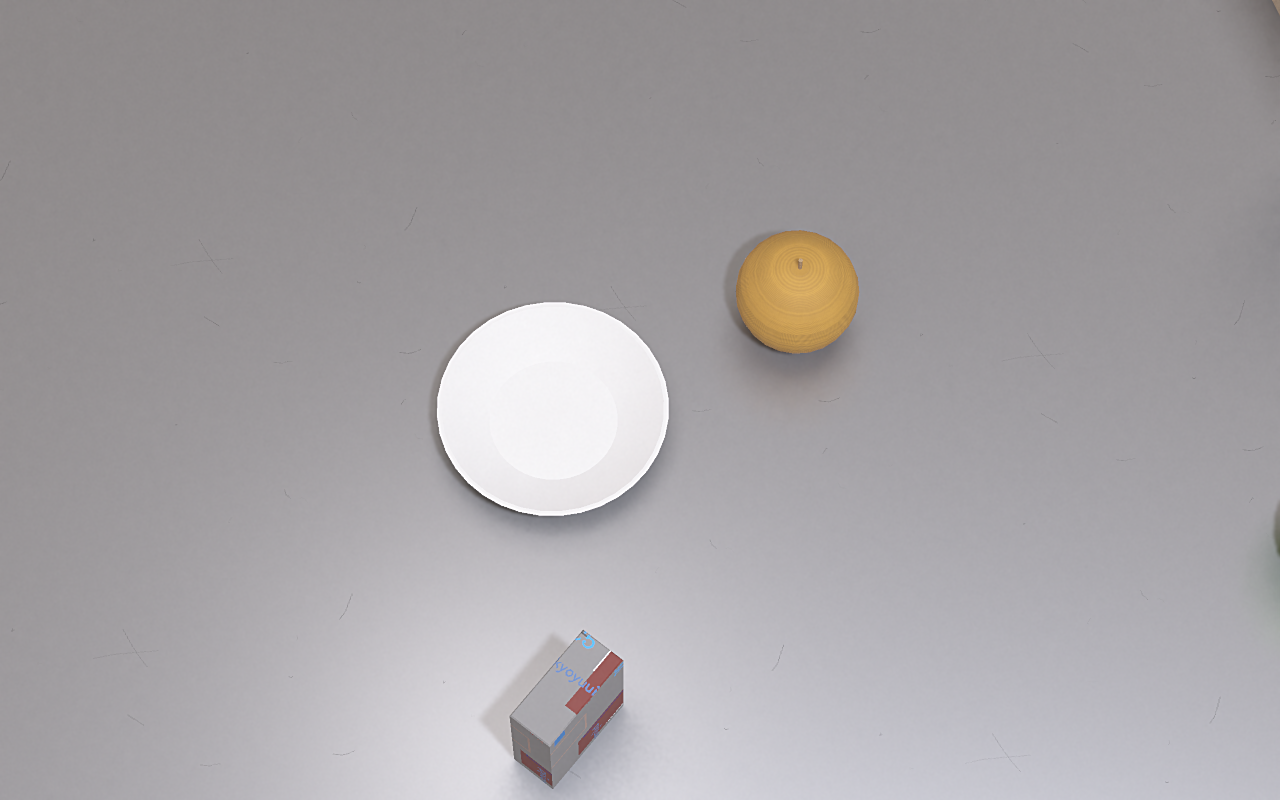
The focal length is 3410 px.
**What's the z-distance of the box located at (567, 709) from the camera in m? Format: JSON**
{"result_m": 1.94}

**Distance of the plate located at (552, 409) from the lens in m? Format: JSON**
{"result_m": 2.10}

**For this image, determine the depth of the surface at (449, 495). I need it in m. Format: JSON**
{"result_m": 2.08}

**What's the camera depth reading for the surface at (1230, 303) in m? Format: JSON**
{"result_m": 2.13}

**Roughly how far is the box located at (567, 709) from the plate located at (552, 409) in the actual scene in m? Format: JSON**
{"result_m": 0.23}

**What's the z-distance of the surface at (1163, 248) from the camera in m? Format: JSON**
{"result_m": 2.15}

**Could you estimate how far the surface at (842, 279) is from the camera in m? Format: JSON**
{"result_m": 2.07}

